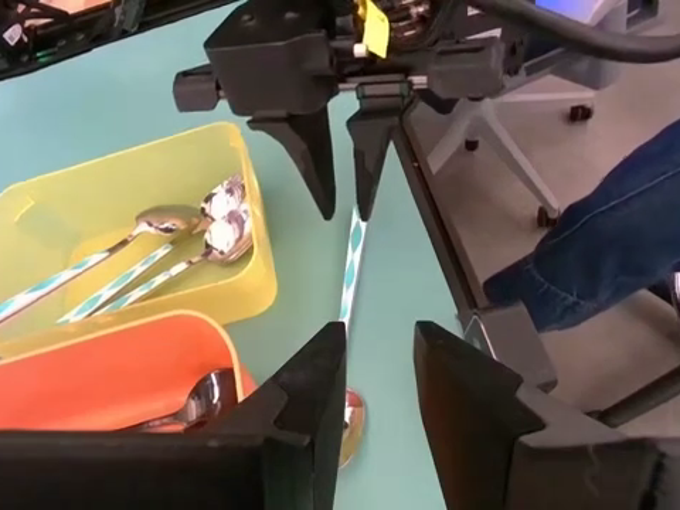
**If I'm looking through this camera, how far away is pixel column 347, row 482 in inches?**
It's roughly 10.1 inches from the lens.

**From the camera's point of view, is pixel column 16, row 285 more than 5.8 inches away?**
yes

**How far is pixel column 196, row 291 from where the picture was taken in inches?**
Approximately 10.4 inches.

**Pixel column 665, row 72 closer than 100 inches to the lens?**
yes

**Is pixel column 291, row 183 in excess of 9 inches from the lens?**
yes

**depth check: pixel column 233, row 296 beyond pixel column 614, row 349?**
no

